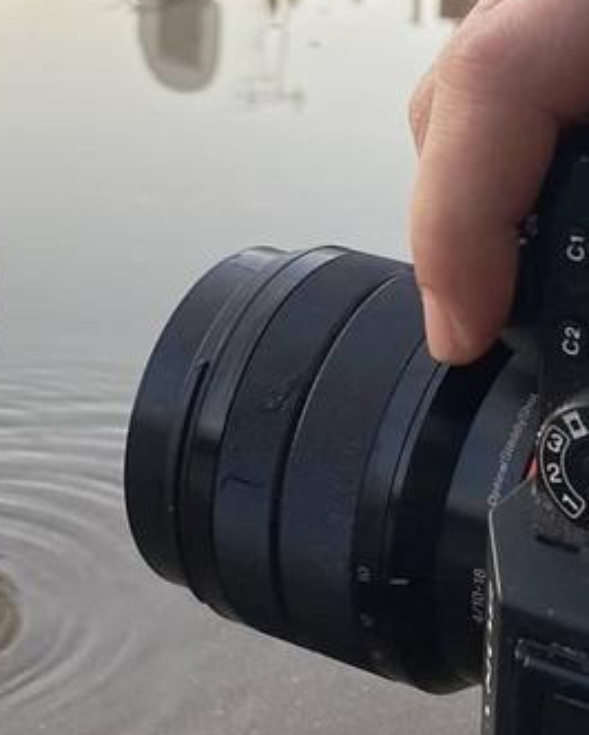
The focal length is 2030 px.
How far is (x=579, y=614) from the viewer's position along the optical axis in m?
1.02

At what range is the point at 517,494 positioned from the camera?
1.08 metres

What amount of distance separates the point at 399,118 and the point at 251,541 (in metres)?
1.82

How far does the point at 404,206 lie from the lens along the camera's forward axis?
2579 mm

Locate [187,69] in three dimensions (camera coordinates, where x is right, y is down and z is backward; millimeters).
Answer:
(-173, -481, -3278)

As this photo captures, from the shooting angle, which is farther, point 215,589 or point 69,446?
point 69,446

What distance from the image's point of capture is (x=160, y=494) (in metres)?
1.28

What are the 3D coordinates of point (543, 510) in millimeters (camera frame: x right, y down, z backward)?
(130, 75, -1057)

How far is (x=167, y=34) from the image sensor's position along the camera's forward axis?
3.55 m

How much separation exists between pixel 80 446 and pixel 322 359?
688 millimetres

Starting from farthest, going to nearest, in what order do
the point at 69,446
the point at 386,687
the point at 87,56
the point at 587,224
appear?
the point at 87,56 > the point at 69,446 > the point at 386,687 > the point at 587,224

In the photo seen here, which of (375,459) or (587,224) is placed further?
(375,459)

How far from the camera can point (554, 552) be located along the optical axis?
1045 mm

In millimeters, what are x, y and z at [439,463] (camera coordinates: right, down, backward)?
(86, 57, -1199)

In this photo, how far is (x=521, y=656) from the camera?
1.02 metres

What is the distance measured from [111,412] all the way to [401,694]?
58 cm

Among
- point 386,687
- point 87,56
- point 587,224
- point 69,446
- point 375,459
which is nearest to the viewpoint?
point 587,224

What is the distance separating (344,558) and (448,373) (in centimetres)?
13

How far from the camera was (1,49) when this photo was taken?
11.1 feet

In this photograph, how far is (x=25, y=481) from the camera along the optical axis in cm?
183

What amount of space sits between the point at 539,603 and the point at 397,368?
24 centimetres

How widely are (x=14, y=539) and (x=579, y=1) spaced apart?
898 mm

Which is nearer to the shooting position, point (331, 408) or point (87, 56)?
point (331, 408)
